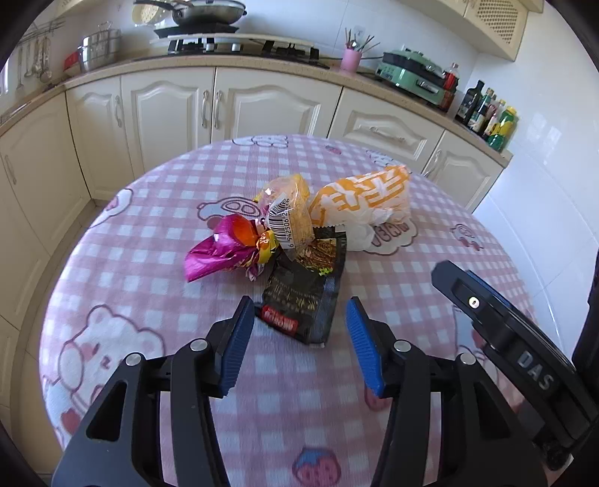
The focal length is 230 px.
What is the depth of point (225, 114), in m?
0.669
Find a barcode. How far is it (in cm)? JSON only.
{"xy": [280, 223], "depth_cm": 14.2}
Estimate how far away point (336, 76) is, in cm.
56.4
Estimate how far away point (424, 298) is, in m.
0.181
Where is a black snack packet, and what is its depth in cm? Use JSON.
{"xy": [303, 295], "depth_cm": 14.3}
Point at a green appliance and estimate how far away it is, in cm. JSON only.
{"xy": [416, 73], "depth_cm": 61.0}
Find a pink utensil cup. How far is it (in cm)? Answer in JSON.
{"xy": [351, 59], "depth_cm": 79.9}
